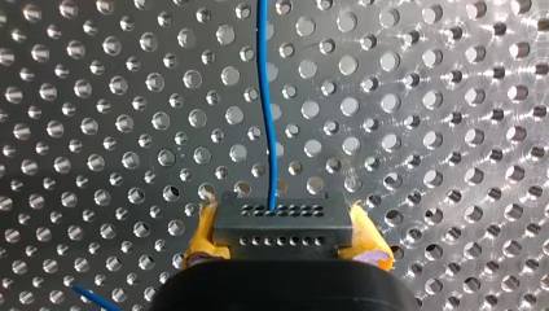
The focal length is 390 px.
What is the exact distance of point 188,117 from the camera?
208 millimetres

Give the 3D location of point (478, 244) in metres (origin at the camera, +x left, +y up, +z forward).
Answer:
(-0.107, -0.041, 0.208)

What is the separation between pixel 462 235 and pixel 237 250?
0.138m

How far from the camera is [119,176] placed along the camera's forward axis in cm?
21.9

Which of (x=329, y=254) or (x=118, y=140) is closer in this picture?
(x=329, y=254)

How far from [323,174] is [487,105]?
0.287 ft

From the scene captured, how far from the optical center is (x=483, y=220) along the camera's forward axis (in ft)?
0.673

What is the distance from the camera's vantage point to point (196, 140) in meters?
0.210

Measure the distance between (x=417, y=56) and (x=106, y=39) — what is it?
15.8cm

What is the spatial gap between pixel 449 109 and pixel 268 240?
124 millimetres

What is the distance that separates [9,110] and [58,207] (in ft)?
0.196

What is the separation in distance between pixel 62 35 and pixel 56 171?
7.4 cm

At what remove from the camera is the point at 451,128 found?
19.7 cm

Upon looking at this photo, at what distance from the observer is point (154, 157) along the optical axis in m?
0.214

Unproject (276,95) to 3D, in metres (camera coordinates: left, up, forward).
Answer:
(0.000, 0.037, 0.201)

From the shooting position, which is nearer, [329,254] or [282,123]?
[329,254]

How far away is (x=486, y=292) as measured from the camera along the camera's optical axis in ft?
0.699

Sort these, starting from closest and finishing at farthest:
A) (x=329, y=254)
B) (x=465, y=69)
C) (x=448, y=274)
(x=329, y=254) < (x=465, y=69) < (x=448, y=274)

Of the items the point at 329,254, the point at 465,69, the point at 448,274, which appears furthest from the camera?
the point at 448,274

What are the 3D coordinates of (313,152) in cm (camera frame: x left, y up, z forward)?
(-2.0, 0.8, 20.6)

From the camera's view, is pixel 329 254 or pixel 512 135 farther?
pixel 512 135

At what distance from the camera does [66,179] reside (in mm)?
221

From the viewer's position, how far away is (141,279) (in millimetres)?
230
